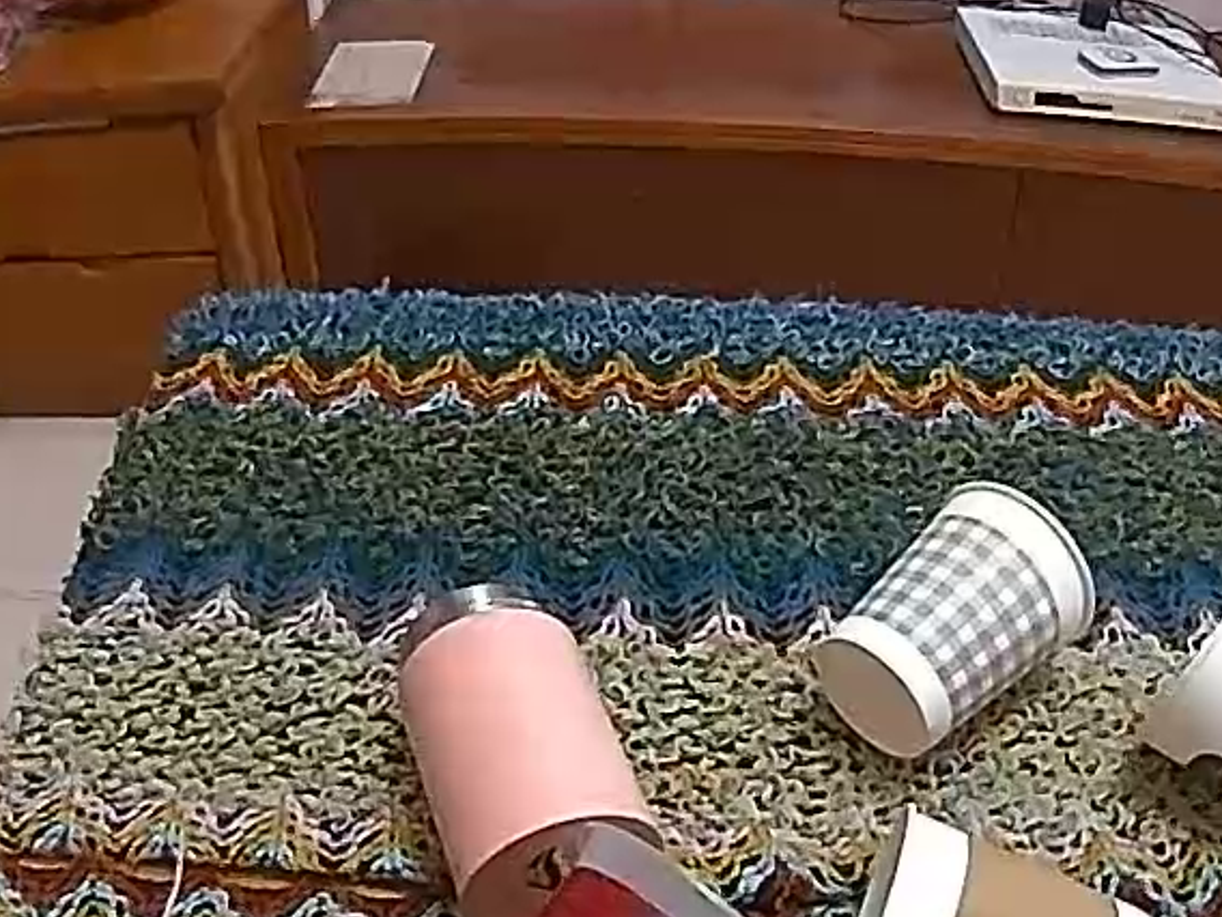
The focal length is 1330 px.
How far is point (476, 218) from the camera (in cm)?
148.9
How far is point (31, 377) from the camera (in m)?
1.537
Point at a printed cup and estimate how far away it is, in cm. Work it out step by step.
Pixel: (984, 590)
Edge pixels: (851, 729), (1060, 521)
Size in the image = sqrt((1060 - 851)^2 + (729 - 521)^2) = 295 px
Actual size ≈ 10.4 cm
Depth = focal length * actual size / size in the image = 1330 * 10.4 / 295 = 46.9 cm
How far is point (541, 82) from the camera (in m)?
1.463
